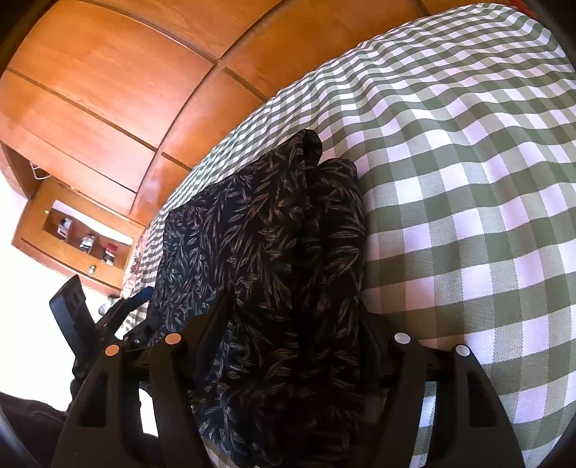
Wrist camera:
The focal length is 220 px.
pixel x=250, y=183 range from camera:
5.2 inches
pixel x=385, y=290 distance to camera:
3.9 inches
pixel x=258, y=194 depth value:
4.8 inches
pixel x=153, y=210 depth estimate:
38.7 inches
depth to pixel x=245, y=53:
12.5 inches
viewer distance to pixel x=228, y=183:
6.2 inches
pixel x=105, y=189 depth:
33.0 inches
